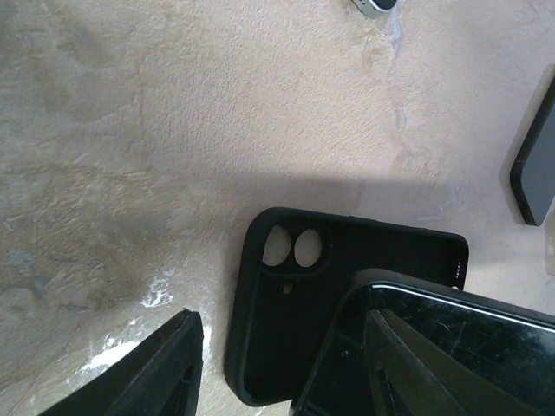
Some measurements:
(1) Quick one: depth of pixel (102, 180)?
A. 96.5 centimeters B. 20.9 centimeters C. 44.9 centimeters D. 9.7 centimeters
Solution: D
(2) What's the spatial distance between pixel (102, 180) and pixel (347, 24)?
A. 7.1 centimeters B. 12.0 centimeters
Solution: B
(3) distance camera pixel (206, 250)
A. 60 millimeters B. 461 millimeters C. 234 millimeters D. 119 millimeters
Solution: D
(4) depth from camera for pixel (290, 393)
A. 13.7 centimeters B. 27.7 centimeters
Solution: A
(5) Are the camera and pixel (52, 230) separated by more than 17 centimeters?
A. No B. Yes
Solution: A
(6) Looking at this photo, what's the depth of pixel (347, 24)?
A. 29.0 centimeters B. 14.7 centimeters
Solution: B
